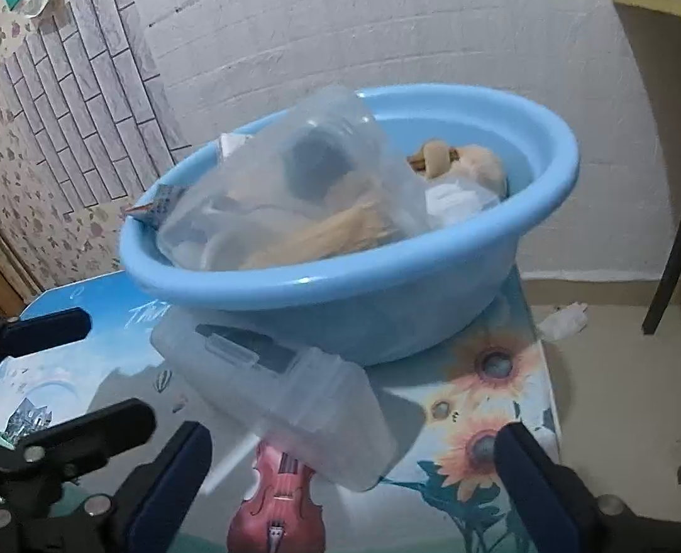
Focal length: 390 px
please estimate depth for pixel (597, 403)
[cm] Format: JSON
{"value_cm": 63.4}
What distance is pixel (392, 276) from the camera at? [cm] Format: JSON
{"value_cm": 10.5}
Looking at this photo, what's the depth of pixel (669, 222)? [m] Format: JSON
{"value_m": 0.625}
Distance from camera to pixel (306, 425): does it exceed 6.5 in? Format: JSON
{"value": false}
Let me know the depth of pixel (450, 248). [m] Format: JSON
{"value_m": 0.105}
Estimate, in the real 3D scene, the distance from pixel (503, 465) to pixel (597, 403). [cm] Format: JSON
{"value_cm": 74.8}
